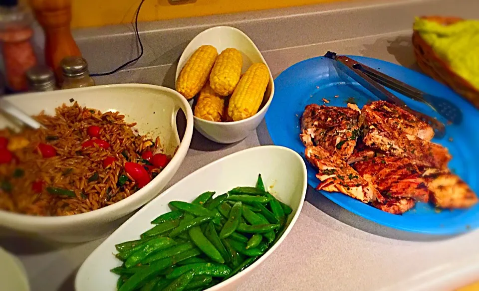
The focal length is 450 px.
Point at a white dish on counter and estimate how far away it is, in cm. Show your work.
Position in the image: (248, 58)
Endpoints: (223, 26), (234, 142)
Size in the image = sqrt((234 - 223)**2 + (142 - 26)**2) = 117 px
Physical size ~ 21.5 cm
Distance from the camera = focal length * physical size / size in the image = 450 * 21.5 / 117 = 82.7 cm
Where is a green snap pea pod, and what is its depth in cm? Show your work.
Position in the image: (201, 270)
Endpoints: (166, 275), (230, 268)
Size in the image = sqrt((230 - 166)**2 + (275 - 268)**2) = 64 px
Physical size ~ 8.8 cm
Distance from the camera = focal length * physical size / size in the image = 450 * 8.8 / 64 = 61.9 cm
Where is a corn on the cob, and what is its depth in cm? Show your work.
Position in the image: (249, 92)
Endpoints: (234, 120), (264, 64)
Size in the image = sqrt((264 - 234)**2 + (120 - 64)**2) = 64 px
Physical size ~ 10.6 cm
Distance from the camera = focal length * physical size / size in the image = 450 * 10.6 / 64 = 74.5 cm
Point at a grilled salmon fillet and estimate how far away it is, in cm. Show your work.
Position in the image: (399, 140)
Endpoints: (359, 119), (446, 164)
Size in the image = sqrt((446 - 359)**2 + (164 - 119)**2) = 98 px
Physical size ~ 16.3 cm
Distance from the camera = focal length * physical size / size in the image = 450 * 16.3 / 98 = 74.8 cm
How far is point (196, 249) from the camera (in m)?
0.630
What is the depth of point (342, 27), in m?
0.970
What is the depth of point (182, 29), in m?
0.863
